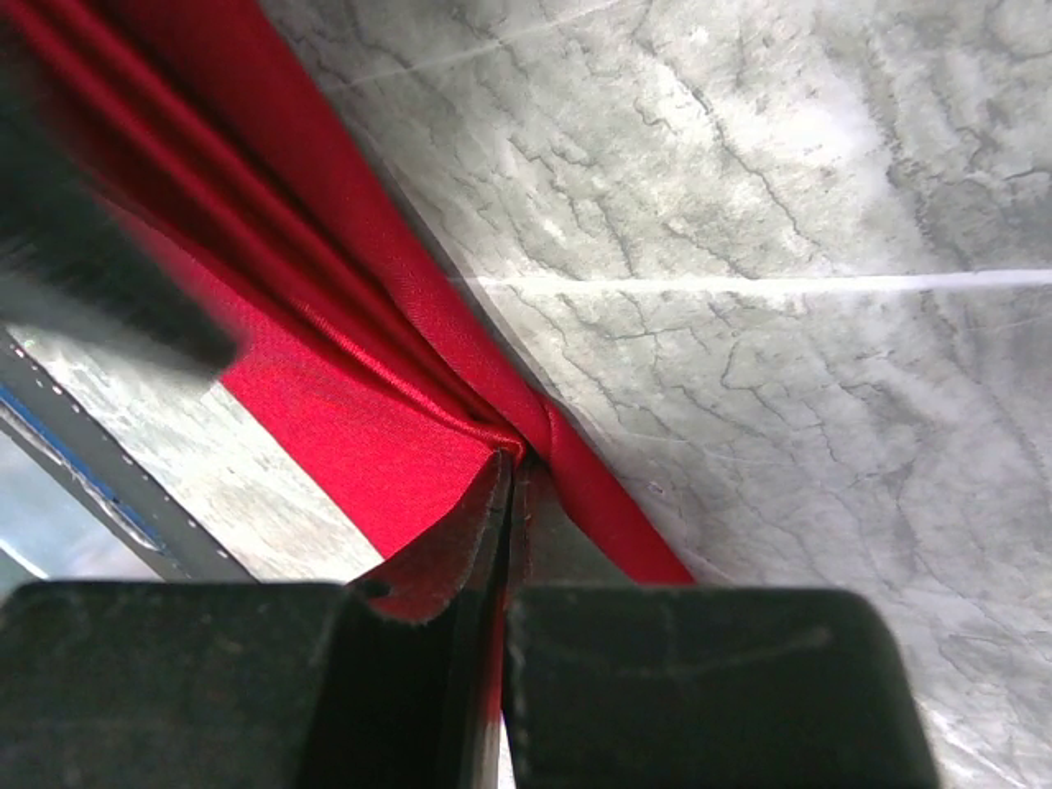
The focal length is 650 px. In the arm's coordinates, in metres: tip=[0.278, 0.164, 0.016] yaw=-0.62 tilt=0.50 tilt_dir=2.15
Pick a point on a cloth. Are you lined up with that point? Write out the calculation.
Cloth: at (370, 370)
Going straight down, the gripper lands at: (526, 456)
Offset right in the image ≈ -0.032 m
Offset up in the image ≈ 0.023 m
Image right, in the arm's axes = (cos(yaw), sin(yaw)) = (cos(-0.62), sin(-0.62)) = (0.814, -0.581)
Image up, in the arm's axes = (-sin(yaw), cos(yaw)) = (0.581, 0.814)
Move = offset right × image right + offset up × image up = -0.032 × (0.814, -0.581) + 0.023 × (0.581, 0.814) = (-0.013, 0.037) m
Target = tip + move = (0.278, 0.164) + (-0.013, 0.037) = (0.265, 0.201) m
Length of the move = √((-0.013)² + 0.037²) = 0.039 m
Lined up (within 0.02 m)? 0.039 ≥ 0.02, so no
